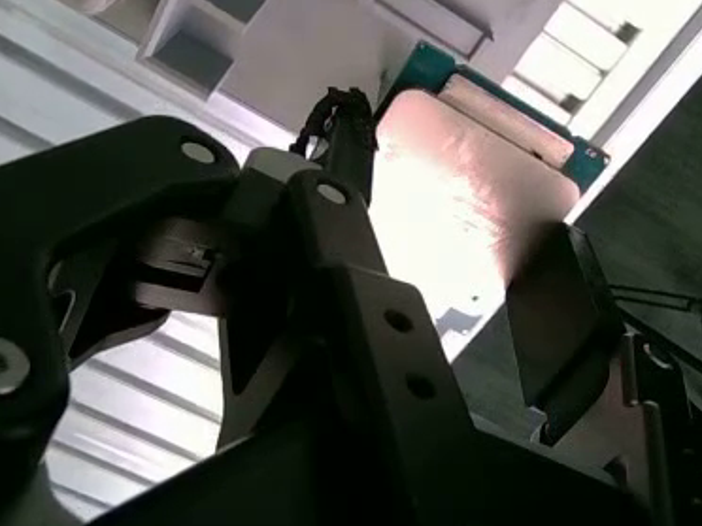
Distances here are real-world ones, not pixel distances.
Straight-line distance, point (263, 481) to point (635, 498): 1.8 inches.
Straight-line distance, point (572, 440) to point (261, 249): 2.3 inches.
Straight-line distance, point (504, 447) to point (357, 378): 0.8 inches.
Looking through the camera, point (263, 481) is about 2.9 inches away.
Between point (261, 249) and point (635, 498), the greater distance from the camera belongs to point (261, 249).
